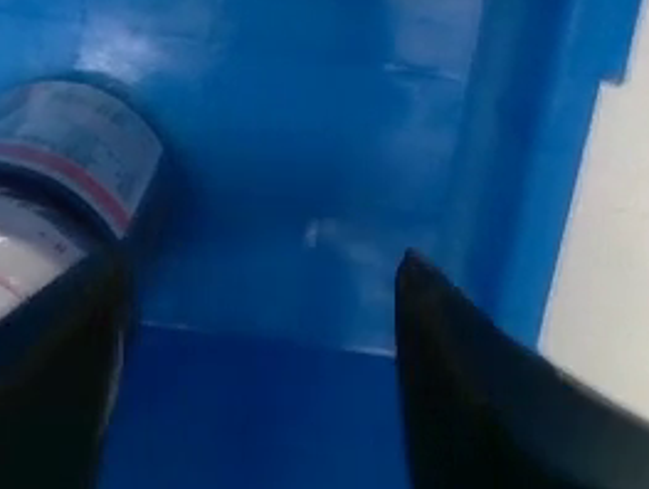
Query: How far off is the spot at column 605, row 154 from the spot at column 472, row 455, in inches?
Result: Roughly 7.4 in.
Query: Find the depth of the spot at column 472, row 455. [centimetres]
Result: Roughly 8.9 cm.
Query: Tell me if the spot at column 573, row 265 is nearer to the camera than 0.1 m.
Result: Nope.
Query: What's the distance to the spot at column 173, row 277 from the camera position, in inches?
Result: Roughly 10.7 in.
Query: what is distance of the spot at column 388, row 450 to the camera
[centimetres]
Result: Roughly 24.6 cm.
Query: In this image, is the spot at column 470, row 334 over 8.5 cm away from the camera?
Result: Yep.
